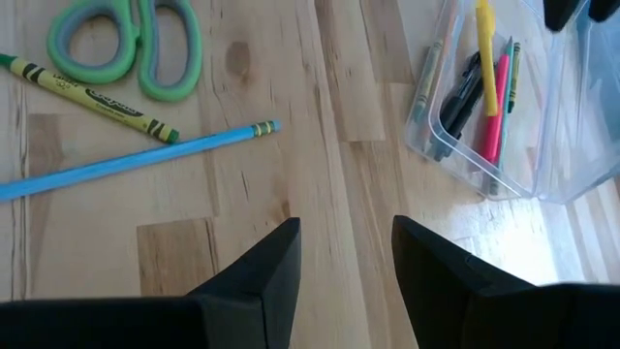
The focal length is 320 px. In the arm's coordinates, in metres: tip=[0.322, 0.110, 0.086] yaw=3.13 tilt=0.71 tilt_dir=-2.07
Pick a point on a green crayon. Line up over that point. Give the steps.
Green crayon: pixel (88, 97)
Spot straight below the gripper: (274, 240)
Gap right in the image ≈ -0.107 m
Gap up in the image ≈ 0.070 m
Image right, in the arm's axes = (cos(yaw), sin(yaw)) = (cos(3.13), sin(3.13)) = (-1.000, 0.012)
Image up, in the arm's axes = (-sin(yaw), cos(yaw)) = (-0.012, -1.000)
Move = gap right × image right + gap up × image up = -0.107 × (-1.000, 0.012) + 0.070 × (-0.012, -1.000) = (0.106, -0.071) m
Goal = tip + move = (0.322, 0.110) + (0.106, -0.071) = (0.428, 0.039) m
Length of the move = √(0.106² + (-0.071)²) = 0.128 m
Lined up before the move (within 0.02 m)? 0.128 ≥ 0.02, so no
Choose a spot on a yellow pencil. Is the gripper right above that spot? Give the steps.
Yellow pencil: pixel (484, 52)
Spot straight below the gripper: (274, 240)
Gap right in the image ≈ 0.189 m
Gap up in the image ≈ 0.174 m
Image right, in the arm's axes = (cos(yaw), sin(yaw)) = (cos(3.13), sin(3.13)) = (-1.000, 0.012)
Image up, in the arm's axes = (-sin(yaw), cos(yaw)) = (-0.012, -1.000)
Move = gap right × image right + gap up × image up = 0.189 × (-1.000, 0.012) + 0.174 × (-0.012, -1.000) = (-0.191, -0.172) m
Goal = tip + move = (0.322, 0.110) + (-0.191, -0.172) = (0.131, -0.062) m
Length of the move = √((-0.191)² + (-0.172)²) = 0.257 m
Lined up (within 0.02 m)? 0.257 ≥ 0.02, so no
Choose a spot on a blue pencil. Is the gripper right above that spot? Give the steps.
Blue pencil: pixel (146, 160)
Spot straight below the gripper: (274, 240)
Gap right in the image ≈ -0.076 m
Gap up in the image ≈ 0.040 m
Image right, in the arm's axes = (cos(yaw), sin(yaw)) = (cos(3.13), sin(3.13)) = (-1.000, 0.012)
Image up, in the arm's axes = (-sin(yaw), cos(yaw)) = (-0.012, -1.000)
Move = gap right × image right + gap up × image up = -0.076 × (-1.000, 0.012) + 0.040 × (-0.012, -1.000) = (0.076, -0.041) m
Goal = tip + move = (0.322, 0.110) + (0.076, -0.041) = (0.398, 0.069) m
Length of the move = √(0.076² + (-0.041)²) = 0.086 m
Lined up (within 0.02 m)? 0.086 ≥ 0.02, so no
